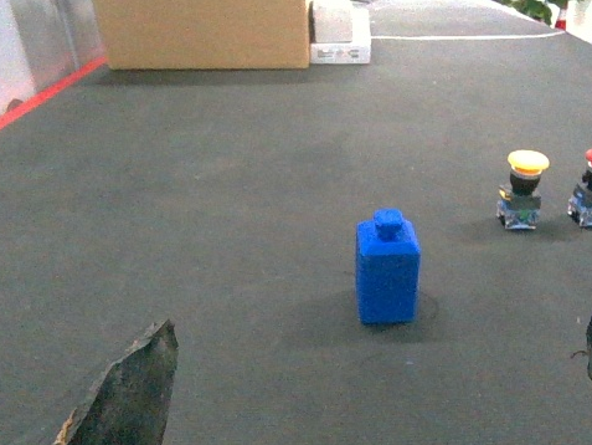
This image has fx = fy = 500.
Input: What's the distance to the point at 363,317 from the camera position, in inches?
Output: 16.0 in.
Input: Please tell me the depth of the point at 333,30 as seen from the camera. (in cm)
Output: 113.7 cm.
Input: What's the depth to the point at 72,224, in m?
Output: 0.578 m.
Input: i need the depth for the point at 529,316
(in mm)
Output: 404 mm.
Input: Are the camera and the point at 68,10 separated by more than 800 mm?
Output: Yes.
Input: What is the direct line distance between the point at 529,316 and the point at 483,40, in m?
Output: 1.164 m.
